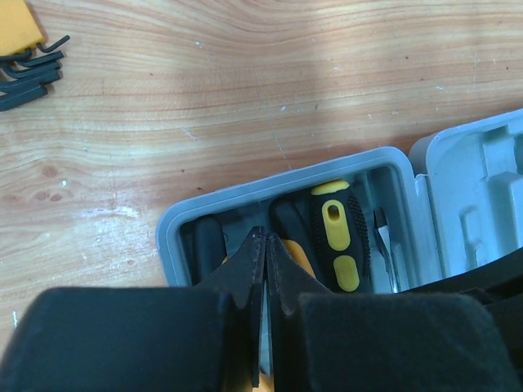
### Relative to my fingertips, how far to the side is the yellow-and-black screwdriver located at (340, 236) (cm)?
3.3 centimeters to the right

